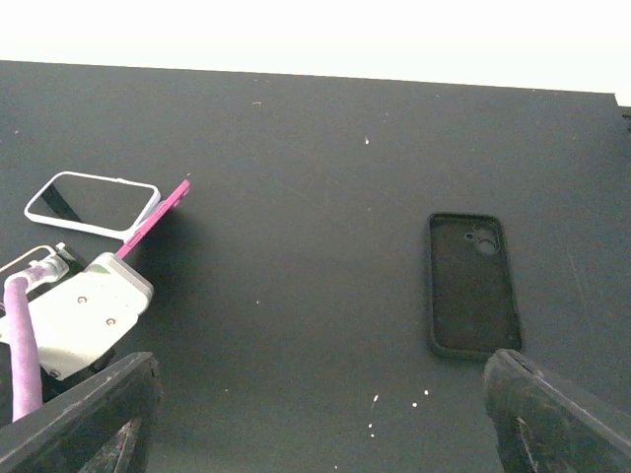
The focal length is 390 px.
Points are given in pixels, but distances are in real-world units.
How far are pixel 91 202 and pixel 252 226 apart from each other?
0.204m

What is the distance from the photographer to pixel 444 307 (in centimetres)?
34.9

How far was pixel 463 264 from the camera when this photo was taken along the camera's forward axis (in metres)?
0.374

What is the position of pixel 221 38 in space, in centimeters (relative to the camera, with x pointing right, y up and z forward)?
(-13.7, 30.2, 58.1)

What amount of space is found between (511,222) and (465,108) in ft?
0.634

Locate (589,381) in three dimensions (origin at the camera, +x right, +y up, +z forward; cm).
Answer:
(22.0, -11.4, 30.3)

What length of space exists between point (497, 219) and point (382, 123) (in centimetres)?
19.9

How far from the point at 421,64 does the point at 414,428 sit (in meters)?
0.468

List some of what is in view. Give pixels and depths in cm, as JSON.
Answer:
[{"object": "empty black phone case", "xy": [472, 283], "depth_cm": 36.2}]

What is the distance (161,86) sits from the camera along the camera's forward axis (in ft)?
2.004

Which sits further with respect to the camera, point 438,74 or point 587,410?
point 438,74

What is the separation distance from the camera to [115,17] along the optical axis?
1.945 feet

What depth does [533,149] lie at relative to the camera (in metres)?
0.459

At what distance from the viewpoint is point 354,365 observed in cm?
32.7

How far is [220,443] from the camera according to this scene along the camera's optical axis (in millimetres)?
299

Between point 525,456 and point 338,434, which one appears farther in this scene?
point 338,434

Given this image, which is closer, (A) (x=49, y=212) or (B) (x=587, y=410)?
(B) (x=587, y=410)

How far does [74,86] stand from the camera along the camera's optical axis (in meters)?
0.634
